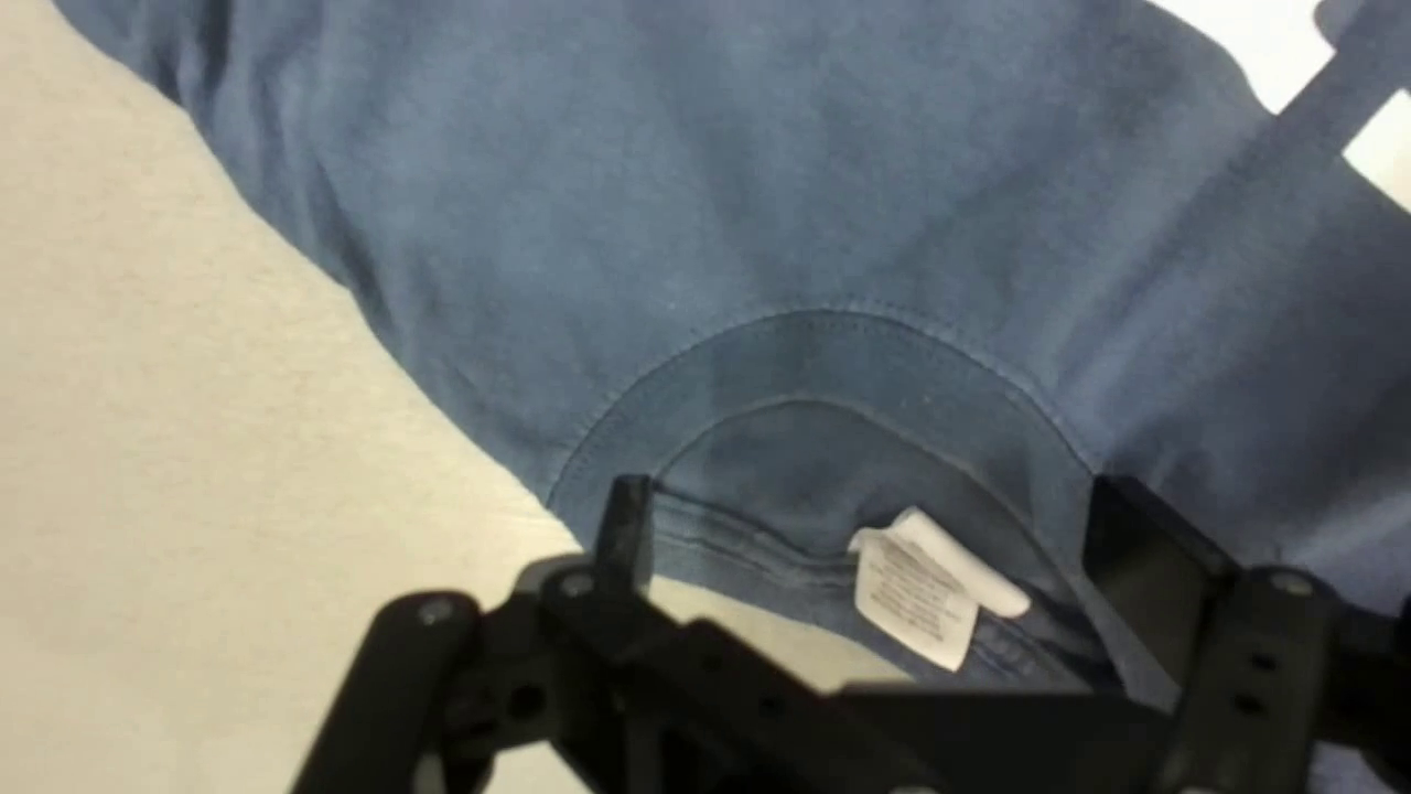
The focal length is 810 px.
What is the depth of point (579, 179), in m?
0.170
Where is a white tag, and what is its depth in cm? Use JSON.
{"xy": [928, 582], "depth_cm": 17.4}
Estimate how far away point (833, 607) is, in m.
0.185
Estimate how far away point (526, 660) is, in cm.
11.2
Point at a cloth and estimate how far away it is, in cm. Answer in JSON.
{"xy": [933, 251], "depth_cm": 16.0}
